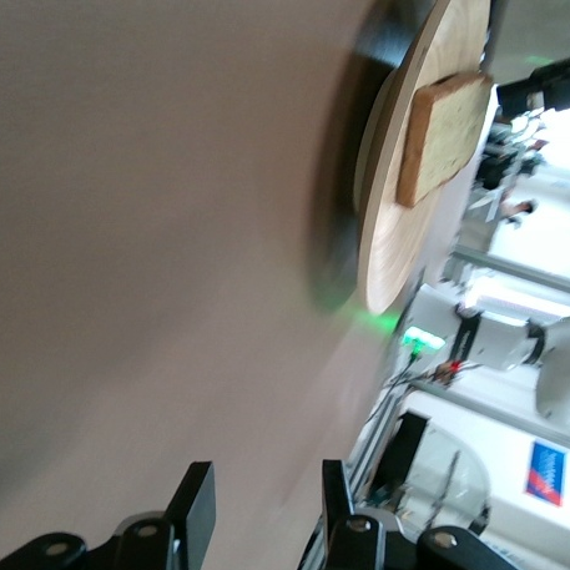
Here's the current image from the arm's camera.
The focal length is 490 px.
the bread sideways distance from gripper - 12.1 centimeters to the right
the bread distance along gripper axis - 20.9 centimeters
